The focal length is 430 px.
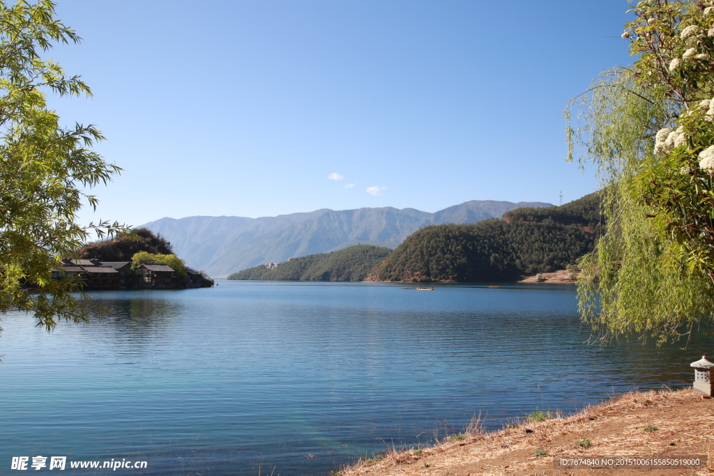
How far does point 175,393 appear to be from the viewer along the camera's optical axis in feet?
51.2

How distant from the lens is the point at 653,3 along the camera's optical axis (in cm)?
775

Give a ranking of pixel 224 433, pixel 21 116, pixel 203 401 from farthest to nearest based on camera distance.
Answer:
1. pixel 203 401
2. pixel 224 433
3. pixel 21 116

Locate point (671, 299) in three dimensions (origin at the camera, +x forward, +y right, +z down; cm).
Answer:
(1151, 841, 164)

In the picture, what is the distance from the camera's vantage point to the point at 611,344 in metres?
27.4

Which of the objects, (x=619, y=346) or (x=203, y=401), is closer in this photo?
(x=203, y=401)

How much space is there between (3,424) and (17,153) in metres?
9.44

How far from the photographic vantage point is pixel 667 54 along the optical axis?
297 inches

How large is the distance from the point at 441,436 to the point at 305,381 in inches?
319

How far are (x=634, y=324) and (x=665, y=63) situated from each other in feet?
27.4

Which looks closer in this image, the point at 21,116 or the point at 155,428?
the point at 21,116

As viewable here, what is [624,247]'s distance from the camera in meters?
12.7

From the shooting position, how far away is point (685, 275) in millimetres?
9930

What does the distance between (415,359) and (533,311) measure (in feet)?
117

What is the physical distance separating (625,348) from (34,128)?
30.1m

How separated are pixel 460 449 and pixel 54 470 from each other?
856 cm

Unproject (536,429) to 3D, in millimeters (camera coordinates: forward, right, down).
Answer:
(9469, 3957, 4225)

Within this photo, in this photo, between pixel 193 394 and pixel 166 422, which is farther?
pixel 193 394

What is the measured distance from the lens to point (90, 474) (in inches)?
352

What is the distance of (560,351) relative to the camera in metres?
25.5

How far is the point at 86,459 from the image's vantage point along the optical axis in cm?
980

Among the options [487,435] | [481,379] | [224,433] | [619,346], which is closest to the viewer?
[487,435]

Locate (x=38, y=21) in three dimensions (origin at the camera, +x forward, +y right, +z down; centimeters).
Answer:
(725, -538, -366)
